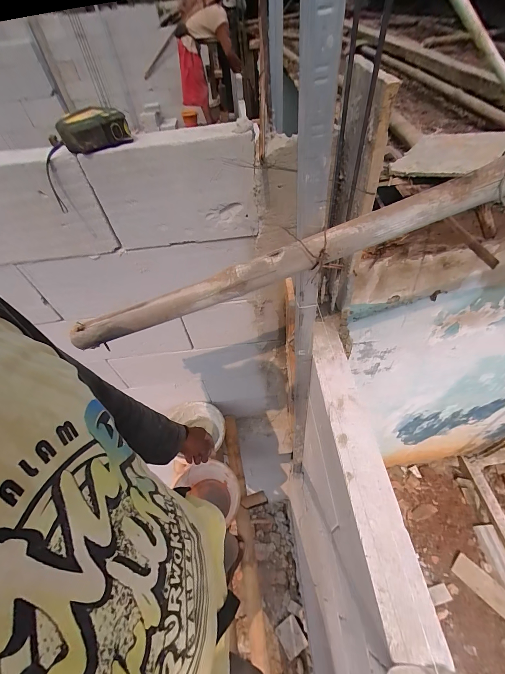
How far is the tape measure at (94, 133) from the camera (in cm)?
51.2
